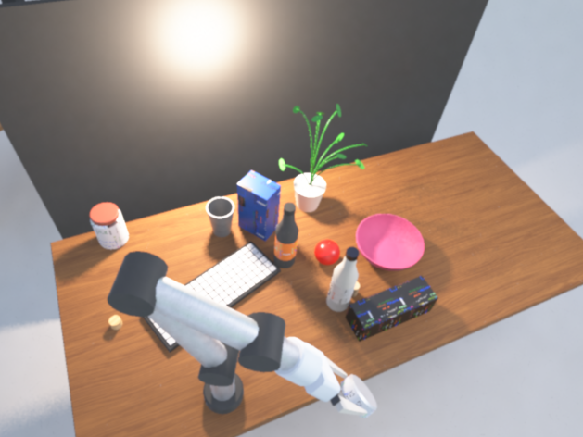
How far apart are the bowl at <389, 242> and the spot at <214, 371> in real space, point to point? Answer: roughly 0.70 m
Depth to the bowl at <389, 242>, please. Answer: roughly 1.34 m
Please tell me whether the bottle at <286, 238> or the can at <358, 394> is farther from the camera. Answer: the bottle
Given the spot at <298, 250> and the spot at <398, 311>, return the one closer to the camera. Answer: the spot at <398, 311>
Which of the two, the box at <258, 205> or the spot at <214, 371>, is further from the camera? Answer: the box at <258, 205>
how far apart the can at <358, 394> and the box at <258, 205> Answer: roughly 0.55 m
